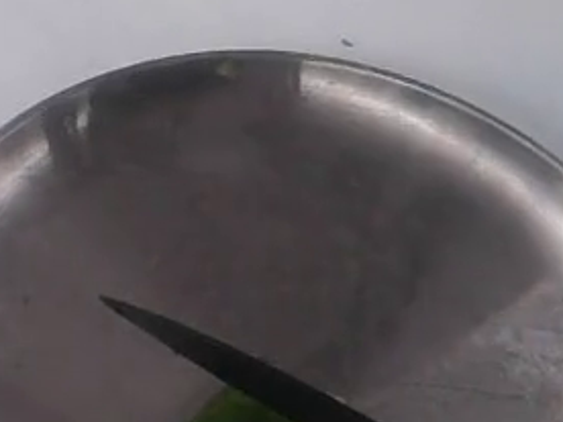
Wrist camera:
From the viewpoint of this photo, pixel (237,202) is 13.3 inches away.
Judging by eye, pixel (119,347) is 11.7 inches from the camera.
Straight-line distance, pixel (237,202) to pixel (13,398): 4.0 inches.
For pixel (54,261) versus pixel (355,166), the deeper object is pixel (355,166).
